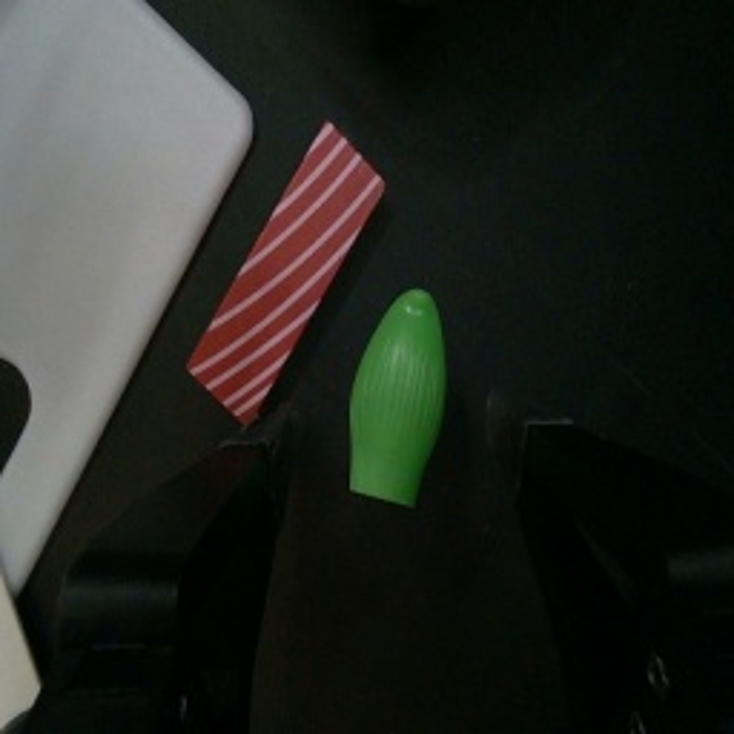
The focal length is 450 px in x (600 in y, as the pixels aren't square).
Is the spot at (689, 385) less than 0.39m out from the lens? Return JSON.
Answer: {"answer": true}
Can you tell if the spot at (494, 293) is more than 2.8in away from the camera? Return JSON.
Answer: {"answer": true}
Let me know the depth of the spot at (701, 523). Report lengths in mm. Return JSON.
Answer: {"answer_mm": 73}
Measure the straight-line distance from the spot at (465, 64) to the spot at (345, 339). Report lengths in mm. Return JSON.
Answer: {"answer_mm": 85}
